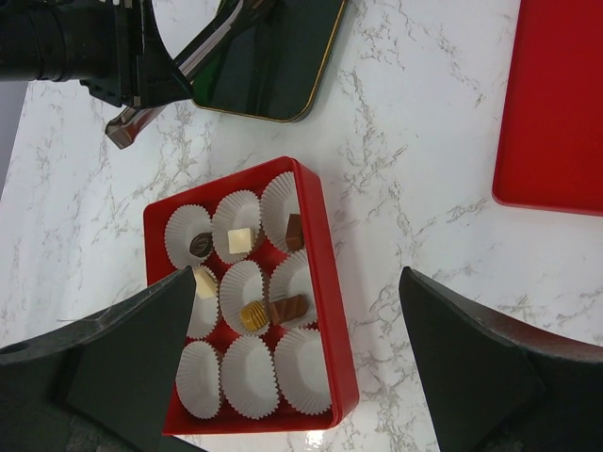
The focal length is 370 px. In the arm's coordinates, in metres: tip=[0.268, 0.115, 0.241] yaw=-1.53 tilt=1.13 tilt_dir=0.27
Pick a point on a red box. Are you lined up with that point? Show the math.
Red box: pixel (285, 419)
Where the gripper would land if lowered straight down: (400, 293)
Gap right in the image ≈ -0.105 m
Gap up in the image ≈ -0.115 m
Image right, in the arm's axes = (cos(yaw), sin(yaw)) = (cos(-1.53), sin(-1.53)) = (0.041, -0.999)
Image up, in the arm's axes = (-sin(yaw), cos(yaw)) = (0.999, 0.041)
Move = gap right · image right + gap up · image up = -0.105 · (0.041, -0.999) + (-0.115) · (0.999, 0.041) = (-0.119, 0.100) m
New position = tip + move = (0.268, 0.115) + (-0.119, 0.100) = (0.149, 0.215) m
Length of the move = √((-0.119)² + 0.100²) = 0.155 m
Lined up (within 0.02 m)? 0.155 ≥ 0.02, so no
